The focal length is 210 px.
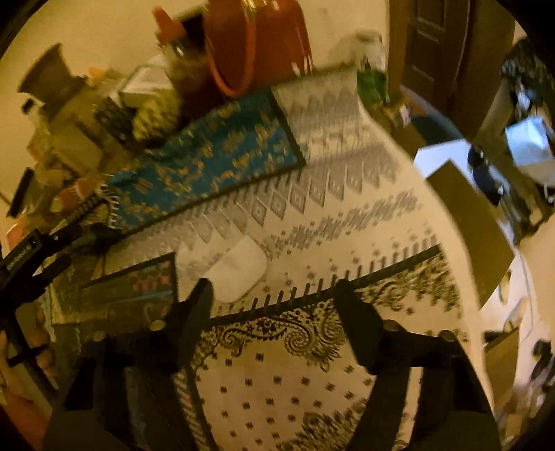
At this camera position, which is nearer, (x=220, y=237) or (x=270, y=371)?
(x=270, y=371)

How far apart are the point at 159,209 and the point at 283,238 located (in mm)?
139

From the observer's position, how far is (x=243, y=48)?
133 millimetres

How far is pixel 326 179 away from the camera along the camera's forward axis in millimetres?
169

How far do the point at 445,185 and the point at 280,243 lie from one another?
501 millimetres

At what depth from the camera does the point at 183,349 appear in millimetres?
67

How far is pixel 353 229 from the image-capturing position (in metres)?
0.149

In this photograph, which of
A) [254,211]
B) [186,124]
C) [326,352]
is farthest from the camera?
[186,124]

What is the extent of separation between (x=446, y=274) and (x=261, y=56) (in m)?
0.226

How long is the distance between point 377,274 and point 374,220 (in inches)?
1.62

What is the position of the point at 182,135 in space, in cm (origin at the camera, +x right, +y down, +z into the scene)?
(-9.3, -9.8, 19.4)

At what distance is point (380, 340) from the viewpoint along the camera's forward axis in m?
0.064

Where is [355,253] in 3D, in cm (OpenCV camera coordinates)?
(5.9, 1.7, 14.2)

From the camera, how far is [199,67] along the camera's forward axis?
179 mm

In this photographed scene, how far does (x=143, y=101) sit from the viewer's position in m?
0.242

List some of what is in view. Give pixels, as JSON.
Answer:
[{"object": "dark door", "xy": [434, 52]}]

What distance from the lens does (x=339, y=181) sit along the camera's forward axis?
166 millimetres

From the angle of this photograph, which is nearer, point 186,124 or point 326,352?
point 326,352
